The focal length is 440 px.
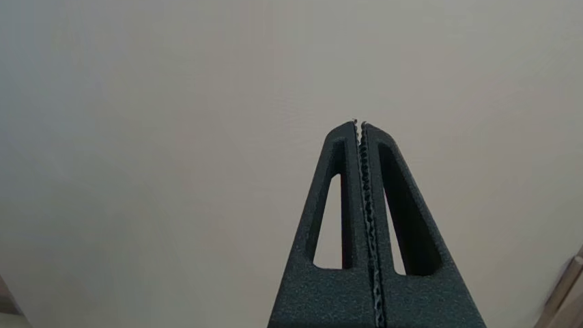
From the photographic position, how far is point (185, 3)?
16.09 inches

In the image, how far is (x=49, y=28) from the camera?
1.451ft

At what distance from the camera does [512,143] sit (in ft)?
1.54

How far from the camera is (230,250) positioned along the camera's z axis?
62.8 centimetres

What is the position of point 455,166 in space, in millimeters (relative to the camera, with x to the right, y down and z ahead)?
(190, 3, 498)

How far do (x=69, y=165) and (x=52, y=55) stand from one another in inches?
5.91

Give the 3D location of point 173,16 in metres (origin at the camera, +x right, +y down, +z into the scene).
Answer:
(-0.110, -0.139, 0.418)

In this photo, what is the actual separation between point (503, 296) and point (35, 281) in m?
0.73

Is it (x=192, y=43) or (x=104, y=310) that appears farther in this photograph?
(x=104, y=310)

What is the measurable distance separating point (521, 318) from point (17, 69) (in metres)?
0.74

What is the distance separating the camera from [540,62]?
1.341 ft

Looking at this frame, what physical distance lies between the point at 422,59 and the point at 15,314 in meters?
0.89

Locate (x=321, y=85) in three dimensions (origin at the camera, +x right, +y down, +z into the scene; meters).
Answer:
(0.031, -0.081, 0.451)

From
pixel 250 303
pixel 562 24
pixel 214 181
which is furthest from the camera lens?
pixel 250 303

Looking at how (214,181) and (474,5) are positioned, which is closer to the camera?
(474,5)

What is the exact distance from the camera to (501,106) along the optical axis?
444 mm

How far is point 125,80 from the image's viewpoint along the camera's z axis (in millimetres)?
471

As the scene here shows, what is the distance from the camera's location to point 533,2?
37.5cm

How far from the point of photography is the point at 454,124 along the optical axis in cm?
46.5

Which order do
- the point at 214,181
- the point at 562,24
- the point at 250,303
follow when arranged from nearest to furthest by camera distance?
1. the point at 562,24
2. the point at 214,181
3. the point at 250,303

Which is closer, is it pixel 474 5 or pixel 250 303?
pixel 474 5

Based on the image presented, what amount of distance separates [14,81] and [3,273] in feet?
1.32

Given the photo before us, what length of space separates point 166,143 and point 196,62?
0.12m
